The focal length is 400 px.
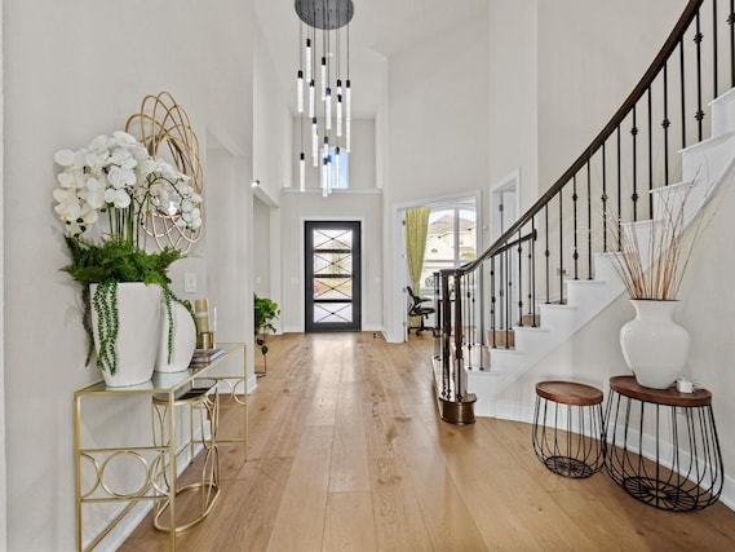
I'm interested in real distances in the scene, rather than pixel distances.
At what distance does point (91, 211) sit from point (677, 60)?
3.74 meters

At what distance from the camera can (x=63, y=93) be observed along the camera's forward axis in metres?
1.51

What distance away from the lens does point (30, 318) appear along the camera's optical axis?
1.35 meters

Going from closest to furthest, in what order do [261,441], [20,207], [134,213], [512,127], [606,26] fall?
[20,207]
[134,213]
[261,441]
[606,26]
[512,127]

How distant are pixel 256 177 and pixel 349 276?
279 centimetres

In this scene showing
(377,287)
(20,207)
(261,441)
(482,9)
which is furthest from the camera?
(377,287)

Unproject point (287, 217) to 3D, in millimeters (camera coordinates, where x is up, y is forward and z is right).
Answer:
(1117, 7731, -1535)

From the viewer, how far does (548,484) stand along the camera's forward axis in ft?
7.23

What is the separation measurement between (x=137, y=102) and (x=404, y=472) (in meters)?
2.46

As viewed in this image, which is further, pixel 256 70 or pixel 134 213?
pixel 256 70

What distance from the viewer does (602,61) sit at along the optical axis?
134 inches

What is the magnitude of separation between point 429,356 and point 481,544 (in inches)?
154

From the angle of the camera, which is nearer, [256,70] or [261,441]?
[261,441]

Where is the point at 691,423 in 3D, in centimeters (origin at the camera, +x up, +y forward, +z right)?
(-78, 209, 172)

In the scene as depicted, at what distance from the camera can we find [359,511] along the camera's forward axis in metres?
1.98

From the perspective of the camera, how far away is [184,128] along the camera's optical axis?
2474 millimetres

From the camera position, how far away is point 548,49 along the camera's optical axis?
369cm

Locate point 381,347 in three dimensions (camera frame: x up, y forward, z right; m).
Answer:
(-1.11, 6.23, 0.23)

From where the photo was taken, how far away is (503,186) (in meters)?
4.75

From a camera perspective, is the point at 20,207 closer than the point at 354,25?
Yes

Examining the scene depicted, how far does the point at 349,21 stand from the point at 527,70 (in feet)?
10.0

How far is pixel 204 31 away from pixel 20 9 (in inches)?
68.8

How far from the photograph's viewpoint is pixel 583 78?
3.54m
